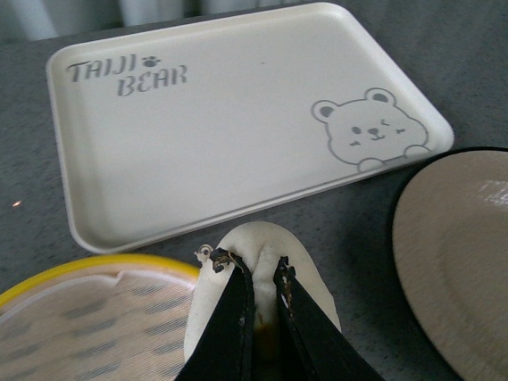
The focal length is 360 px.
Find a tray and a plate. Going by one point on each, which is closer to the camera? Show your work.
Tray: at (195, 125), depth ≈ 37.3 cm
Plate: at (452, 219), depth ≈ 30.2 cm
Compare the depths: 30.2 < 37.3
Closer: plate
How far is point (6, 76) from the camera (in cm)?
40.5
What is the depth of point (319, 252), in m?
0.302
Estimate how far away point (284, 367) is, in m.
0.075
